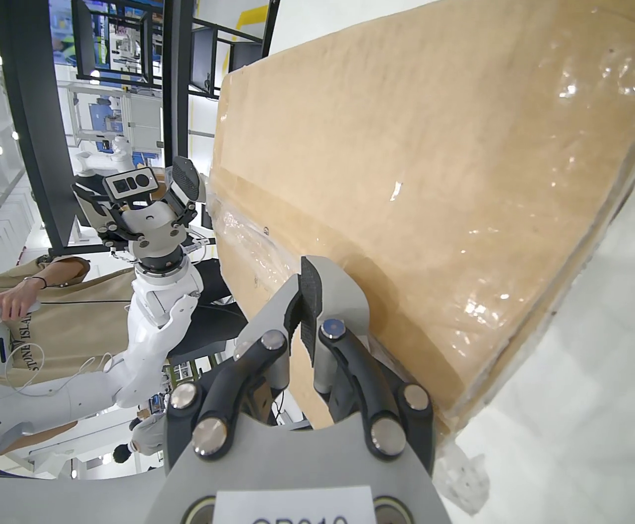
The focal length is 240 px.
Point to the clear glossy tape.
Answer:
(248, 237)

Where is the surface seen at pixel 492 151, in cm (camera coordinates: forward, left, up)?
(7.9, -6.3, 3.7)

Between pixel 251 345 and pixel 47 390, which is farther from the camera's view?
pixel 47 390

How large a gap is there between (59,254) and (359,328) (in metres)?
0.850

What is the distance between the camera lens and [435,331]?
0.092 meters

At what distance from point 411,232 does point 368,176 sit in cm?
3.5

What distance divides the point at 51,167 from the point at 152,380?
23.26 inches

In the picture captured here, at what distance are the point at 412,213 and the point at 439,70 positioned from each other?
55 millimetres

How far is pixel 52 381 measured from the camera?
413 millimetres

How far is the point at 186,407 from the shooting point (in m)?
0.066

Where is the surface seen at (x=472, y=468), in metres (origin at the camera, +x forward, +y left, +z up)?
(0.237, -0.174, -0.223)

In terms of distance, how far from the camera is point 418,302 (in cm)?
9.8

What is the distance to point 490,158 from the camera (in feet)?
0.258

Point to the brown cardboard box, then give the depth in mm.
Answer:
[422, 173], 95 mm

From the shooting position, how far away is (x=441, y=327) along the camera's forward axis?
0.090m

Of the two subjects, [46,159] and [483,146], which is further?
[46,159]

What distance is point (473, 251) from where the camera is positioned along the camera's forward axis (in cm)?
8.3

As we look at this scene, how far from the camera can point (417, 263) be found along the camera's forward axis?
3.88 inches
